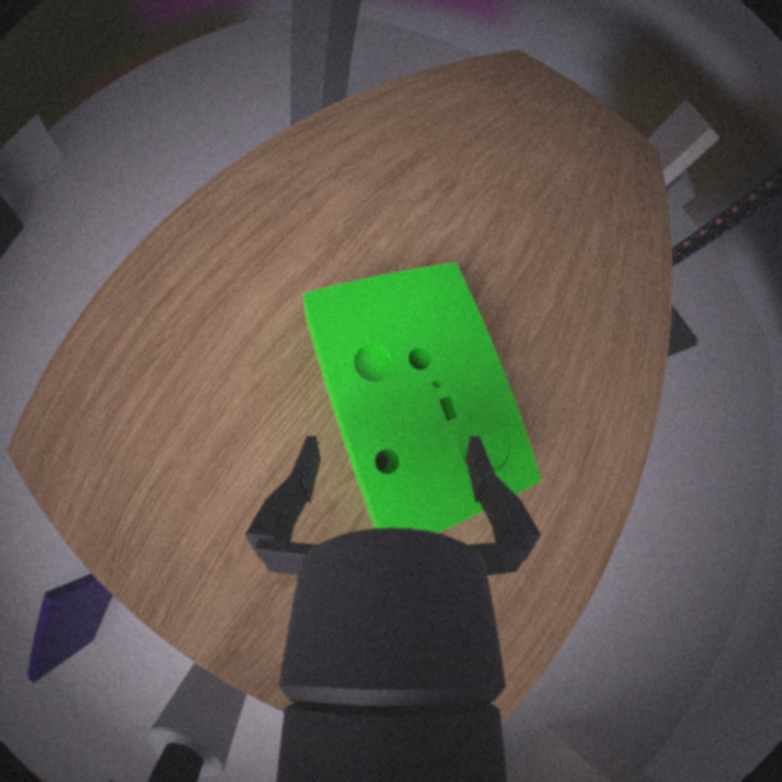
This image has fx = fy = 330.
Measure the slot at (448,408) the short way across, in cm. 0.9
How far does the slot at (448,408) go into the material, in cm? 1.5
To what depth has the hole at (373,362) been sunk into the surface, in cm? 0.8
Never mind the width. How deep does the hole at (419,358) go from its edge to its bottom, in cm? 3.4
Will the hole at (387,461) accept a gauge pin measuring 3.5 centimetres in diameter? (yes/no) No
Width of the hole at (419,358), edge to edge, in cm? 1.8
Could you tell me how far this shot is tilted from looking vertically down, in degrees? 17
